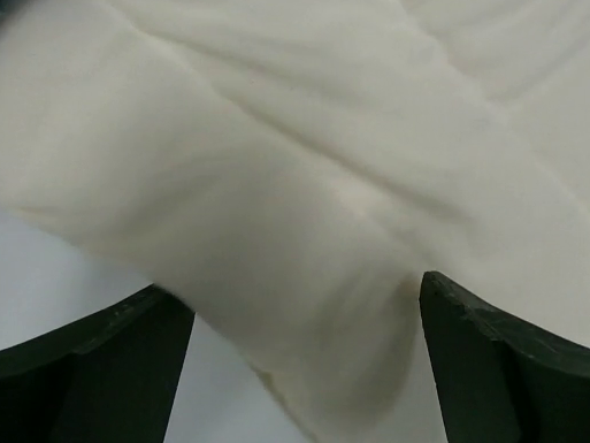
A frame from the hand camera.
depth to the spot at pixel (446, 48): 15.8 centimetres
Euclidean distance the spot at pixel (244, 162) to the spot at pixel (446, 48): 8.4 centimetres
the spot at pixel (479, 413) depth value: 9.1 centimetres
